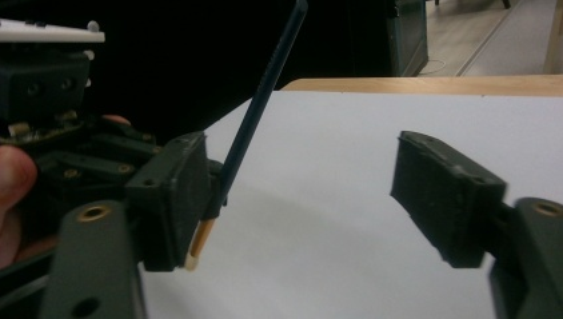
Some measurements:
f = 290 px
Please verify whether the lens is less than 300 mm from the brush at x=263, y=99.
Yep
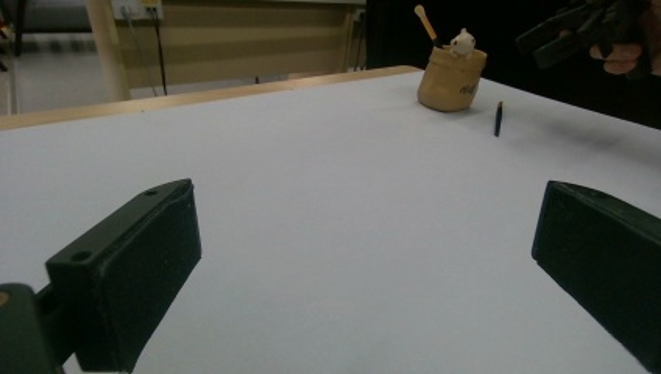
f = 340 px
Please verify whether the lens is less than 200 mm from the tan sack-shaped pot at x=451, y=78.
Nope
